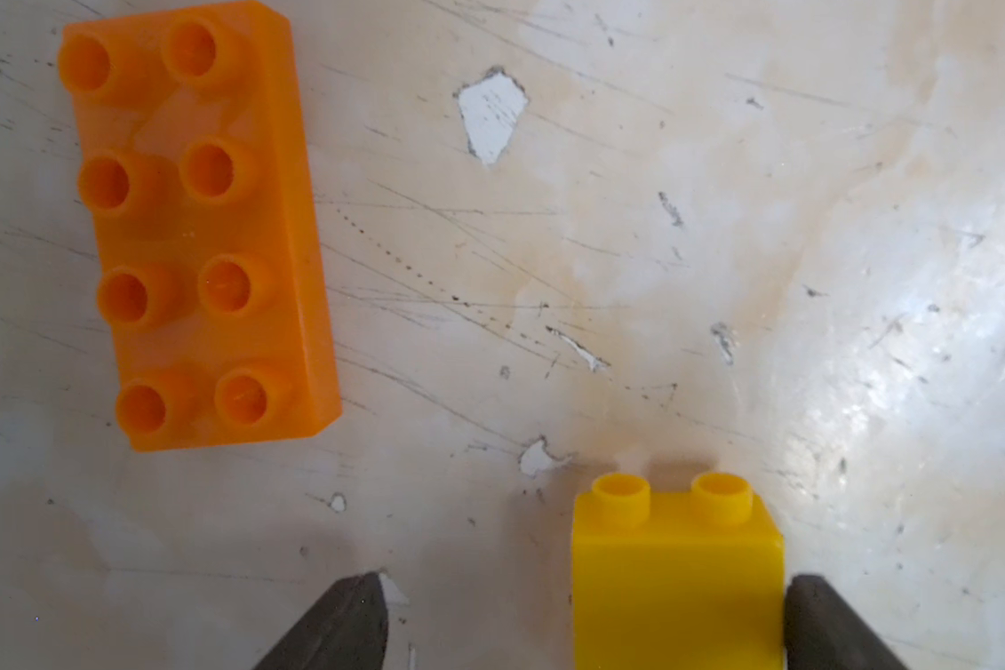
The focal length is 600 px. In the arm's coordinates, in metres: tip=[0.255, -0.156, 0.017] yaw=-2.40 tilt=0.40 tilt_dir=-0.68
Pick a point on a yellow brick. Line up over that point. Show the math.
Yellow brick: pixel (678, 642)
Spot straight below the gripper: (571, 611)
Offset right in the picture ≈ 0.016 m
Offset up in the picture ≈ 0.001 m
Picture right, in the arm's axes = (cos(yaw), sin(yaw)) = (cos(-2.40), sin(-2.40)) = (-0.737, -0.675)
Picture up, in the arm's axes = (-sin(yaw), cos(yaw)) = (0.675, -0.737)
Move = offset right × picture right + offset up × picture up = 0.016 × (-0.737, -0.675) + 0.001 × (0.675, -0.737) = (-0.011, -0.012) m
New position = tip + move = (0.255, -0.156) + (-0.011, -0.012) = (0.244, -0.168) m
Distance to move = √((-0.011)² + (-0.012)²) = 0.016 m
Lined up before the move (within 0.02 m)? 0.016 < 0.02, so yes
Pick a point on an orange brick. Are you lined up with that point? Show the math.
Orange brick: pixel (202, 226)
Spot straight below the gripper: (571, 611)
Offset right in the picture ≈ -0.056 m
Offset up in the picture ≈ 0.058 m
Picture right, in the arm's axes = (cos(yaw), sin(yaw)) = (cos(-2.40), sin(-2.40)) = (-0.737, -0.675)
Picture up, in the arm's axes = (-sin(yaw), cos(yaw)) = (0.675, -0.737)
Move = offset right × picture right + offset up × picture up = -0.056 × (-0.737, -0.675) + 0.058 × (0.675, -0.737) = (0.080, -0.005) m
New position = tip + move = (0.255, -0.156) + (0.080, -0.005) = (0.335, -0.161) m
Distance to move = √(0.080² + (-0.005)²) = 0.080 m
Lined up (within 0.02 m)? 0.080 ≥ 0.02, so no
